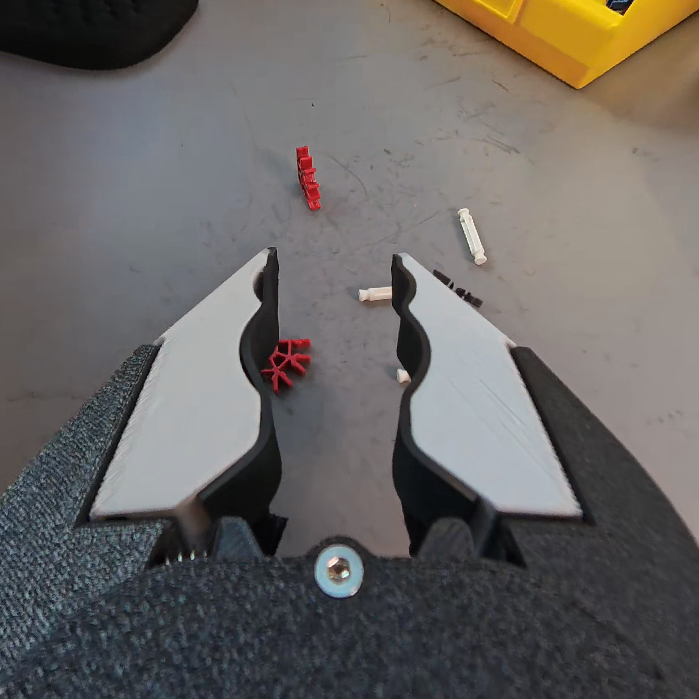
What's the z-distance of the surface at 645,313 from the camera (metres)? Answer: ~0.210 metres
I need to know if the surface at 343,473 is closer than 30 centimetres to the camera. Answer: Yes
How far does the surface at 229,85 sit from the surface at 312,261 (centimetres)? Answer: ~14.9 centimetres
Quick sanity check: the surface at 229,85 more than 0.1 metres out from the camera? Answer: Yes
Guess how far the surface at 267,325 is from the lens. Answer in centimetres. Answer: ~10.7 centimetres
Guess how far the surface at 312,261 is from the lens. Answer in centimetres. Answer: ~21.2 centimetres
